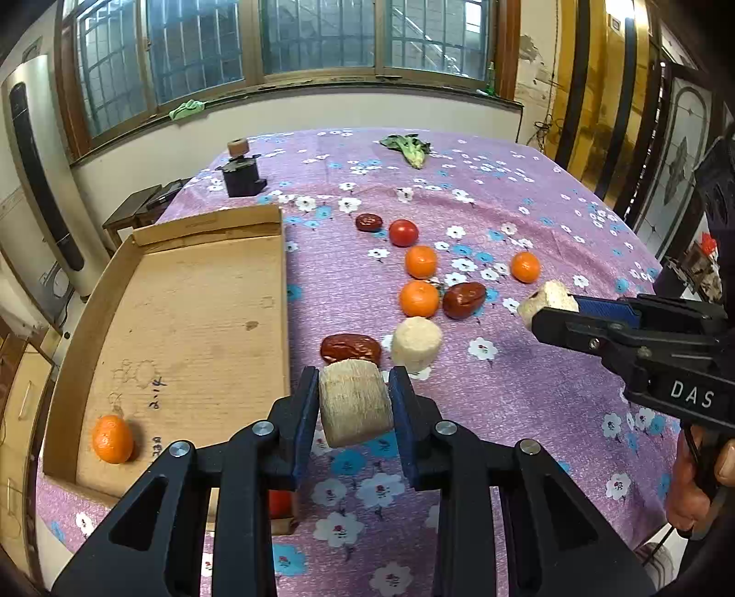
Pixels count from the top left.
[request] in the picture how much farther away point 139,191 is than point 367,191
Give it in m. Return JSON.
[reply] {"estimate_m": 0.876}
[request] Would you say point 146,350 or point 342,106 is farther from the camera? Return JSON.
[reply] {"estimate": "point 342,106"}
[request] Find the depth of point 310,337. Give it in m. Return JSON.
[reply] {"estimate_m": 0.223}
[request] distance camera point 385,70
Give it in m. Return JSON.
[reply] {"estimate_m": 1.058}
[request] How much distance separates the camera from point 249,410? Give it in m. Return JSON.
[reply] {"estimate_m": 0.175}
